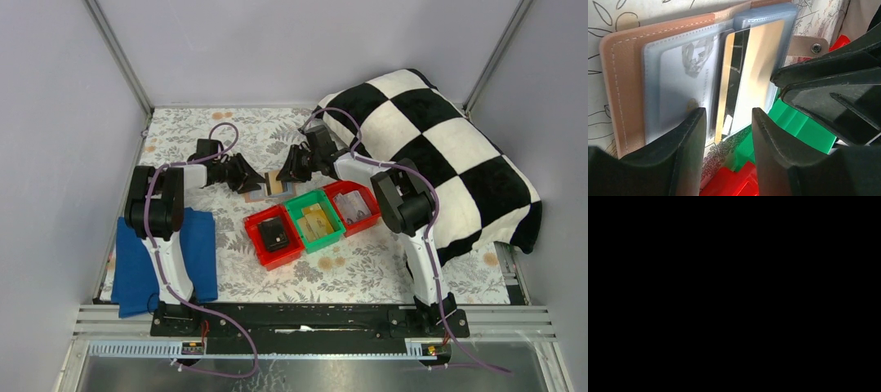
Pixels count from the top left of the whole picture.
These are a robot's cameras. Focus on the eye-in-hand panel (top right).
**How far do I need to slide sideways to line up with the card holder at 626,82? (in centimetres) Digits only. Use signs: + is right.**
-4.3

